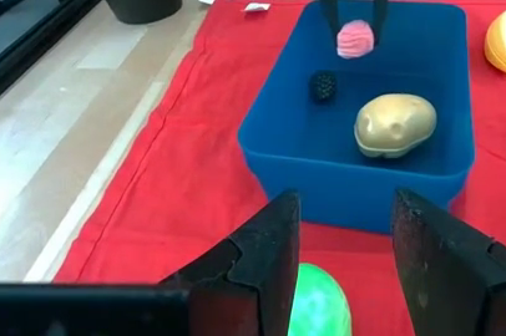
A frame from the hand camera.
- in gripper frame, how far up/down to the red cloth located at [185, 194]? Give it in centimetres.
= down by 7.5
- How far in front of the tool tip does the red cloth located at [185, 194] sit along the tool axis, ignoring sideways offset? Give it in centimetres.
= 15.0
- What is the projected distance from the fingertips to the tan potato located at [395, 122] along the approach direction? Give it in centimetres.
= 16.1
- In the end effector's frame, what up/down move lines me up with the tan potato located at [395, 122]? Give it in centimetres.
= down by 2.6
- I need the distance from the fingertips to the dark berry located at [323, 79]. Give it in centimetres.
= 23.8
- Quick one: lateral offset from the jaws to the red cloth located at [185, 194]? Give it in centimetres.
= left by 9.8
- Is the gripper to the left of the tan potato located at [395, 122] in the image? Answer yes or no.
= Yes.
